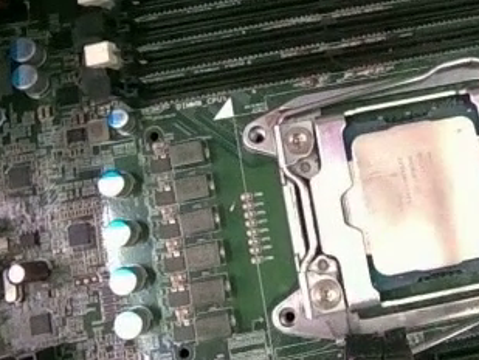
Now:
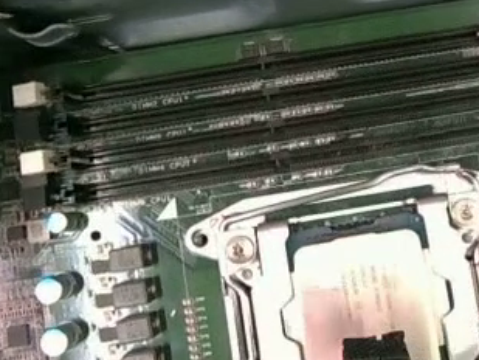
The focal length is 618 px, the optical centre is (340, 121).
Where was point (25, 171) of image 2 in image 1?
[91, 63]
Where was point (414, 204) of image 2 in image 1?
[467, 94]
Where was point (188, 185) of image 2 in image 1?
[243, 85]
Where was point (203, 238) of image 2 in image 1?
[259, 135]
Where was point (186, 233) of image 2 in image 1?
[243, 131]
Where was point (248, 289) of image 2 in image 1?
[307, 181]
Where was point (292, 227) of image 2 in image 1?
[348, 119]
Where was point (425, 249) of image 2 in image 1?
out of view
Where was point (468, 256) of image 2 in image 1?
out of view
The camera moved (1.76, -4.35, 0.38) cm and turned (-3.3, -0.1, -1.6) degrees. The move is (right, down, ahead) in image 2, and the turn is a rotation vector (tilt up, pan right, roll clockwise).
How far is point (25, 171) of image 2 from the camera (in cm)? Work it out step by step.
Same point in image 1: (91, 63)
Lens distortion: small
Corrected for the turn = (91, 63) rotated by (3.3, 0.1, 1.6) degrees = (93, 20)
Disparity in y = 20 - 171 = -151 px
Pixels from centre = 20 - 121 = -101 px
Depth = (focal length * move down - pixels from centre * move ahead) / disparity = (618 * (-4.35) - (-101) * 0.38) / (-151) = (-2688.3 - (-38.38)) / (-151) = -2649.92 / (-151) = 17.5 cm
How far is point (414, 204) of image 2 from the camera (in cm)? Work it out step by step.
Same point in image 1: (467, 94)
Lens distortion: small
Corrected for the turn = (467, 94) rotated by (3.3, 0.1, 1.6) degrees = (470, 62)
Disparity in y = 62 - 204 = -142 px
Pixels from centre = 62 - 121 = -59 px
Depth = (focal length * move down - pixels from centre * move ahead) / disparity = (618 * (-4.35) - (-59) * 0.38) / (-142) = (-2688.3 - (-22.42)) / (-142) = -2665.88 / (-142) = 18.8 cm
